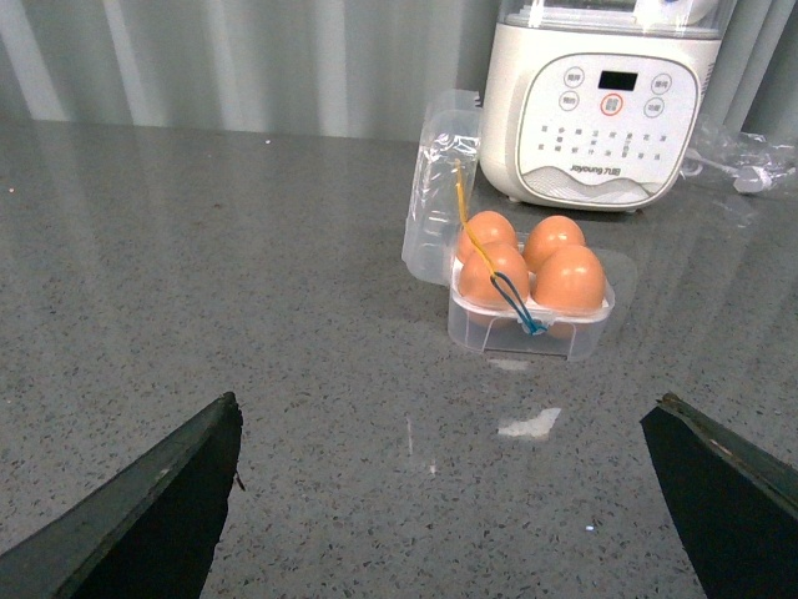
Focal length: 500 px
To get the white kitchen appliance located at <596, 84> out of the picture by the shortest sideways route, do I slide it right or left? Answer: right
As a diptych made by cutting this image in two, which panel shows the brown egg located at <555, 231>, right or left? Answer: right
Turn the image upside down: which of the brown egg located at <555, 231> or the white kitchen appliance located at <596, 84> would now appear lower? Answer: the white kitchen appliance
